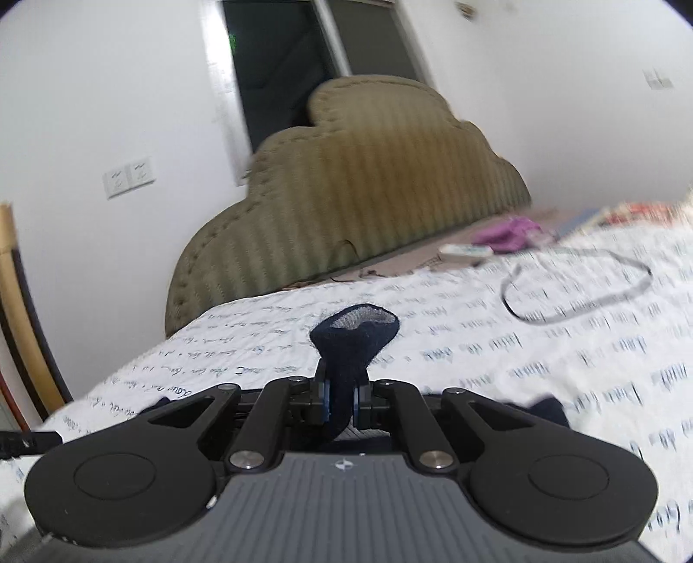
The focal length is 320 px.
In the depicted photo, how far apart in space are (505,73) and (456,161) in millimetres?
962

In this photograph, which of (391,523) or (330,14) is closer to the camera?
(391,523)

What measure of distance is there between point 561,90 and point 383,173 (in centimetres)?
138.9

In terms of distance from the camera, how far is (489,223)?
1.385m

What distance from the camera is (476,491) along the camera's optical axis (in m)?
0.046

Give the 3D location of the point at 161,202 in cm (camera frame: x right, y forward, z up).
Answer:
(-59.7, 90.9, 28.0)

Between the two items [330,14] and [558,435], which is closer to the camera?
[558,435]

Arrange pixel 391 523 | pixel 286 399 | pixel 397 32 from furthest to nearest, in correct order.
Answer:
pixel 397 32
pixel 286 399
pixel 391 523

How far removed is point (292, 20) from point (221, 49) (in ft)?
1.466

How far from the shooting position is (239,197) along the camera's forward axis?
104.4 cm

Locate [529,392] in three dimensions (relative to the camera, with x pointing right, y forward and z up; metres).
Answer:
(0.164, 0.241, -0.092)

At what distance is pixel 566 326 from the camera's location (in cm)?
31.5

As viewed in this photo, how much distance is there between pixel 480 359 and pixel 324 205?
920mm

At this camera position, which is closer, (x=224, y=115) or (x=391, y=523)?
(x=391, y=523)

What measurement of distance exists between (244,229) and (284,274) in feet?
0.668

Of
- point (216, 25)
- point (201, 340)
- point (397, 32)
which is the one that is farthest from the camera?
point (397, 32)

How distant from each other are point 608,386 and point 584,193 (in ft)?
6.273

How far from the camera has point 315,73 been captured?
3.961 ft

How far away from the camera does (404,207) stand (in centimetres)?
130.1

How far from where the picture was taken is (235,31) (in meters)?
0.999

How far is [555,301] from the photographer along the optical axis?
380 millimetres

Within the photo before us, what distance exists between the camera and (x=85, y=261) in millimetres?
790

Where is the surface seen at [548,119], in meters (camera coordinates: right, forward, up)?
(1.276, 1.507, 1.054)
